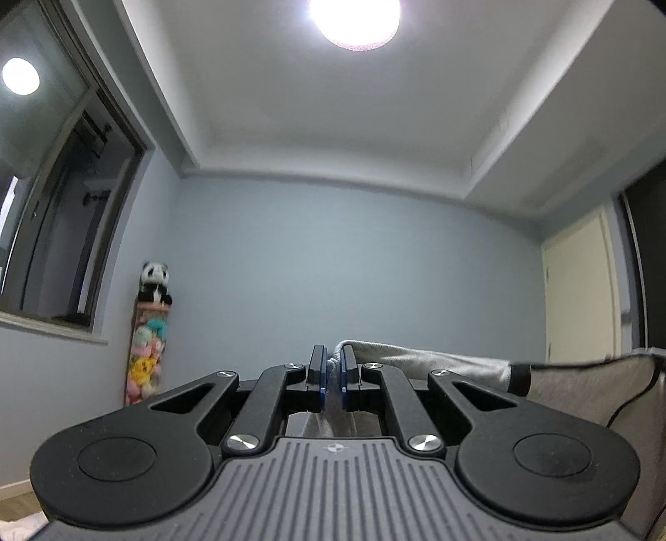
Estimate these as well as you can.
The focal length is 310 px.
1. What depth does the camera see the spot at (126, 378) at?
~1.76 m.
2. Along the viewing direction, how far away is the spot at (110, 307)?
~1.62 m.
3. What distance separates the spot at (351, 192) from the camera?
~2.44 m.
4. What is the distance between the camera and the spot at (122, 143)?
~2.20 m.
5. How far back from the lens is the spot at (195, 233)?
~2.24 m.
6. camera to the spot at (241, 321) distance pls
~2.07 m.
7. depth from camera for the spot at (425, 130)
~2.15 m.
